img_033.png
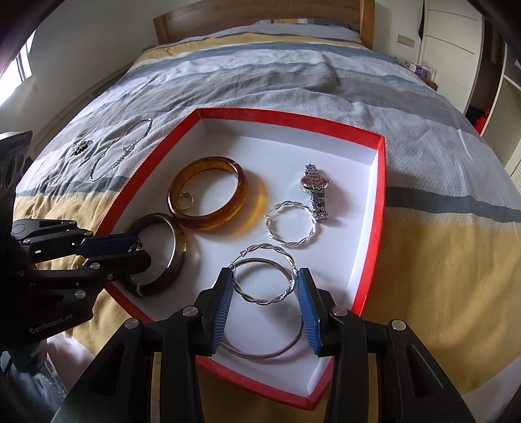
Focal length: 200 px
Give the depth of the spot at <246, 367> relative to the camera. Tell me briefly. Approximately 10.5 cm.
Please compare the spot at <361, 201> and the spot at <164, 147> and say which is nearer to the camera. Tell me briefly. The spot at <361, 201>, I think.
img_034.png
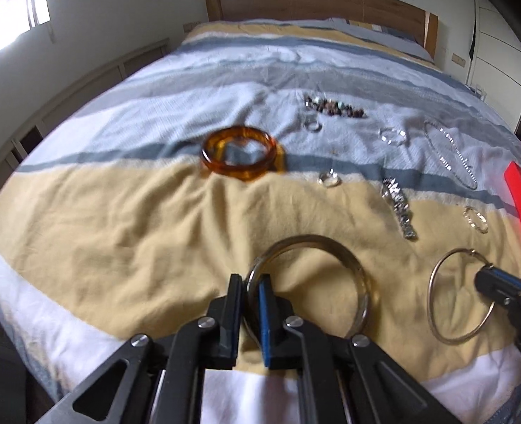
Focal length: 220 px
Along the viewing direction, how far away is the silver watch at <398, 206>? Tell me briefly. It's roughly 16.5 cm from the lens.
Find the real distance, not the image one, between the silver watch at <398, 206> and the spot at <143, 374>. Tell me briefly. They're about 20.7 cm apart.
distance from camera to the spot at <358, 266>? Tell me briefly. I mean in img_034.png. Roughly 12.1 cm.
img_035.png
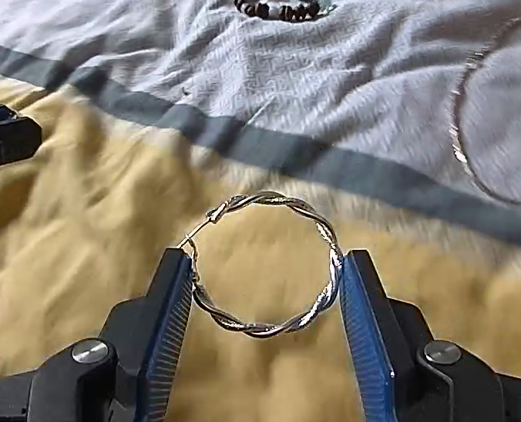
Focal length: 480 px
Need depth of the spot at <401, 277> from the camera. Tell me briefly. Looks like 20.0 cm.
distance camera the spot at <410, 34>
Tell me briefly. Approximately 27.8 cm.
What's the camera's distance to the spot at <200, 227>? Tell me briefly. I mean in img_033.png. Roughly 15.4 cm from the viewpoint.
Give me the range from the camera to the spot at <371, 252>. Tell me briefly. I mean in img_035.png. Depth: 20.9 cm.
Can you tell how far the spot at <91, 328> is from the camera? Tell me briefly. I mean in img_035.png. The depth is 20.6 cm.
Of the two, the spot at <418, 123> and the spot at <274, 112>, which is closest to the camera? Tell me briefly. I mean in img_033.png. The spot at <274, 112>, it seems.
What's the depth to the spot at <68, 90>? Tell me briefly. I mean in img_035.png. The spot at <68, 90> sits about 30.5 cm away.
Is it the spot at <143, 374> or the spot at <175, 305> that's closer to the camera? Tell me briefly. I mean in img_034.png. It's the spot at <143, 374>.
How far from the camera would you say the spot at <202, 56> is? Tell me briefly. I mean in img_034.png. I'd estimate 63.1 cm.
